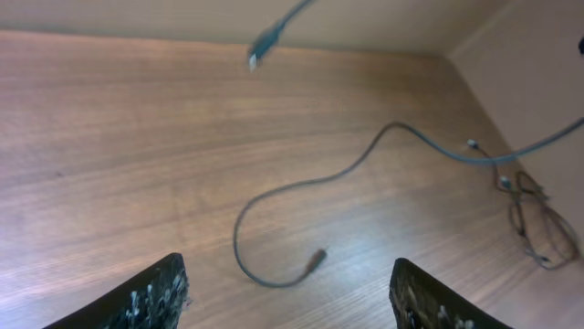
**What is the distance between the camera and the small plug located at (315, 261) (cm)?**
45.7 centimetres

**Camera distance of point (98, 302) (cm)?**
6.2 centimetres

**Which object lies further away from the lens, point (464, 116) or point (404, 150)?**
Point (464, 116)

